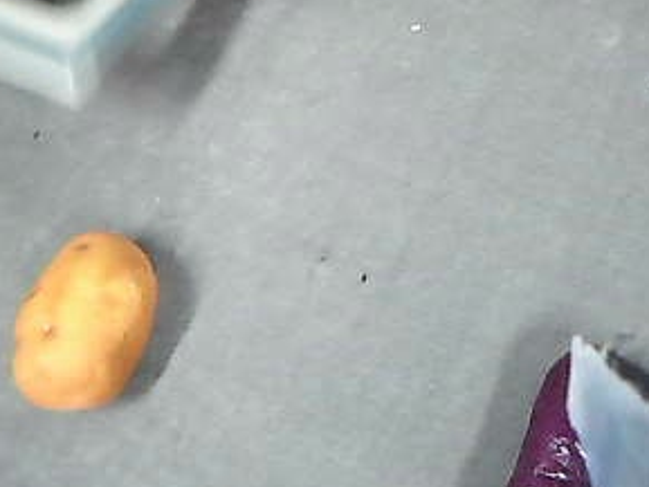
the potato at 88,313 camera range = 47.9cm.
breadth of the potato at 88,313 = 6.5cm.
